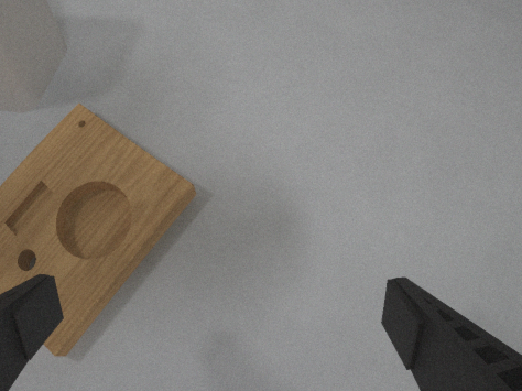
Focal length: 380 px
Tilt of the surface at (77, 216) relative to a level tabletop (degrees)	0°
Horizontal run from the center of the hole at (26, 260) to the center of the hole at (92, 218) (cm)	4.2 centimetres
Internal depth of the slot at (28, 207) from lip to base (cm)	0.5 centimetres
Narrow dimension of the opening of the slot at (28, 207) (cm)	1.1 centimetres
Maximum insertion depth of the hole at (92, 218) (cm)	1.0 centimetres
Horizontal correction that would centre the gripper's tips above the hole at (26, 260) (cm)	10.2 centimetres
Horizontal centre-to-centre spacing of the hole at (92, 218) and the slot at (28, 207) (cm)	4.0 centimetres
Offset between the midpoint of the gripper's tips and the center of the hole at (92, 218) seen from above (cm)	8.0 centimetres
